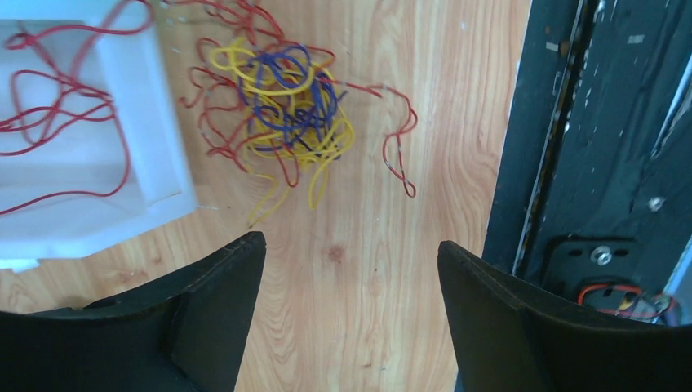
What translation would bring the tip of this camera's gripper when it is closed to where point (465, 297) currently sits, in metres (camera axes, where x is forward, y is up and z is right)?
(-0.039, -0.012, 0.036)

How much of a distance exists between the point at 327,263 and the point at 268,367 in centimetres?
13.6

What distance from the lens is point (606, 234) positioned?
26.5 cm

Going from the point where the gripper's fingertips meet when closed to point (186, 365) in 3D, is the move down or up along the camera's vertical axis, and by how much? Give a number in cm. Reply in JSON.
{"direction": "down", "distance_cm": 2.0}

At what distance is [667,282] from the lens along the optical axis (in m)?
0.284

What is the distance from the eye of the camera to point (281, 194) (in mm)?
253

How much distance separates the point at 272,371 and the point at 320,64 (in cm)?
27.9

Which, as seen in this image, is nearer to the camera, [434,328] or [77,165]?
[77,165]

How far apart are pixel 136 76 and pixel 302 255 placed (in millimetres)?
161

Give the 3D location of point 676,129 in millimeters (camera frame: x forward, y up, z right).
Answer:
(229, 46, 213)

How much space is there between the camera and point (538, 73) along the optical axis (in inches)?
9.09

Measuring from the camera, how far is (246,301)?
12.6cm

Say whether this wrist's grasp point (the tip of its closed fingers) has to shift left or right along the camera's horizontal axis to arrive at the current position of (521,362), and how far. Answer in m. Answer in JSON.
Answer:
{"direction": "right", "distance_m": 0.037}

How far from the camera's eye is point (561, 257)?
272 millimetres

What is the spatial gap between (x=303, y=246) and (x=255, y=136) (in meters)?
0.092

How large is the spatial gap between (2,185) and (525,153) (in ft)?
1.205

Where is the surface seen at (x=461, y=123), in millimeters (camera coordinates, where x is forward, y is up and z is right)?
(231, 50, 72)

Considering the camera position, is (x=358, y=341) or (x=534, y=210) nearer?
(x=534, y=210)

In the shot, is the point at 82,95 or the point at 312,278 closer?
the point at 82,95

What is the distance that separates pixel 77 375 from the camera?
5.3 centimetres

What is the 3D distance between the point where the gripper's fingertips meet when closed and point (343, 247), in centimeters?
12.5

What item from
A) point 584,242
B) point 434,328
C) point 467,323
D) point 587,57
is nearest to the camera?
point 467,323

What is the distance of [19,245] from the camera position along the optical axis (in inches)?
7.01

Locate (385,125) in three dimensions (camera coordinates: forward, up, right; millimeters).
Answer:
(231, 49, 22)

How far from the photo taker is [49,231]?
18.4 cm

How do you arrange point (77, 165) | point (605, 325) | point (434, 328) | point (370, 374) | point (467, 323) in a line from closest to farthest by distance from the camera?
point (605, 325) < point (467, 323) < point (77, 165) < point (434, 328) < point (370, 374)

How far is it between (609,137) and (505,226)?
95 mm
